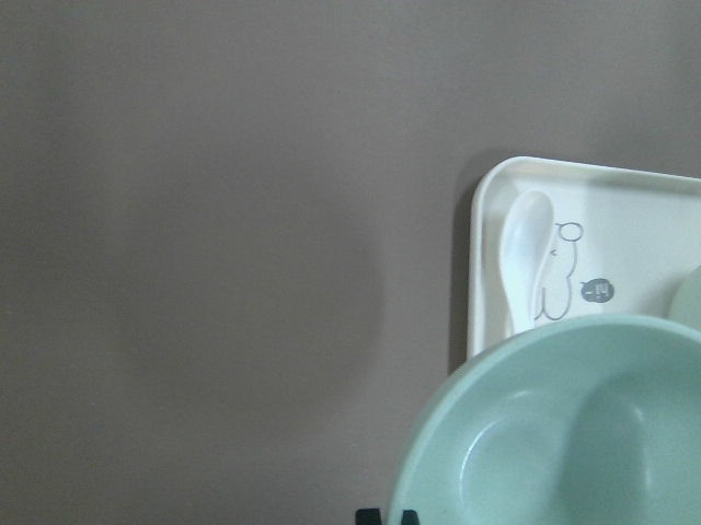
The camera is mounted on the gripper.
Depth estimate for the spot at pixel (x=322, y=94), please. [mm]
275 mm, roughly.

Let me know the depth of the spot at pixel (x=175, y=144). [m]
About 0.248 m.

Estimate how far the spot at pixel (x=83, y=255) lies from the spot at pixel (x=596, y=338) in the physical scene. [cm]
About 21.8 cm, straight-line.

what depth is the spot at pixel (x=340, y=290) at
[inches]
Approximately 10.9 in.

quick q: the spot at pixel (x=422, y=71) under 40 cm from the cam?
yes

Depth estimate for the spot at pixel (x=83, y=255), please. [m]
About 0.233 m.

